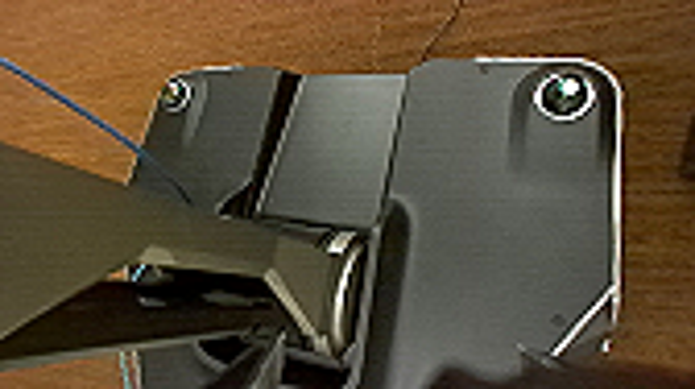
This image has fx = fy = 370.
depth from camera for pixel [308, 308]
Answer: 13.8 in
Given pixel [275, 217] and pixel [312, 287], return the one closer to the camera.
Answer: pixel [312, 287]
Which sits closer to the camera, pixel [59, 225] or pixel [548, 192], in this frame?
Answer: pixel [59, 225]
Need depth of pixel [316, 142] from the camera.
Answer: 20.5 in
Give me the direct distance from pixel [316, 142] to pixel [308, 308].
Answer: 9.7 in
Check whether the distance from the camera to pixel [552, 101] is below 32 in. Reply YES or NO.
Answer: YES
